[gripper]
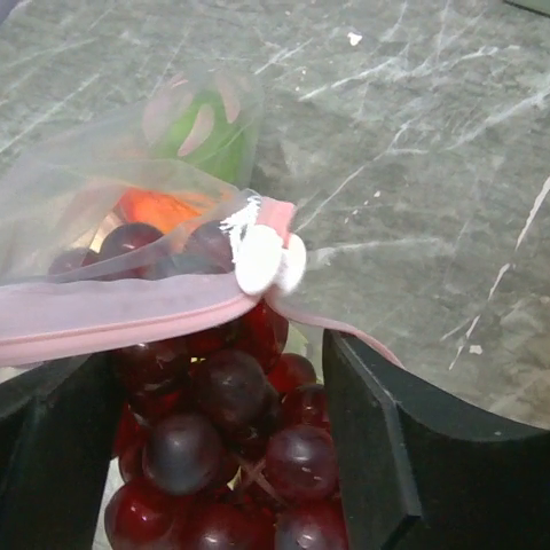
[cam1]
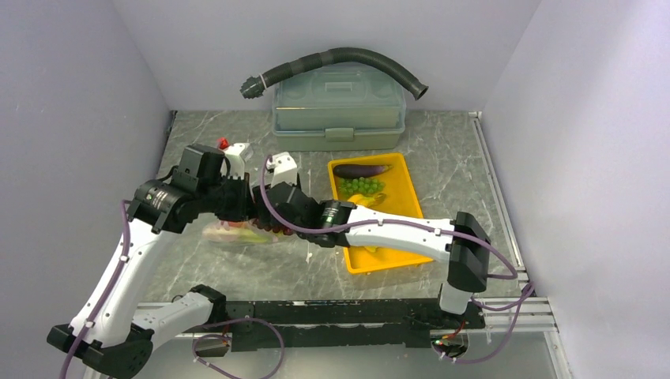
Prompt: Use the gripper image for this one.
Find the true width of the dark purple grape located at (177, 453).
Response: approx. 2.1 centimetres

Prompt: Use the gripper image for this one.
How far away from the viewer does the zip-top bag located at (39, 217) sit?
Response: approx. 42.2 centimetres

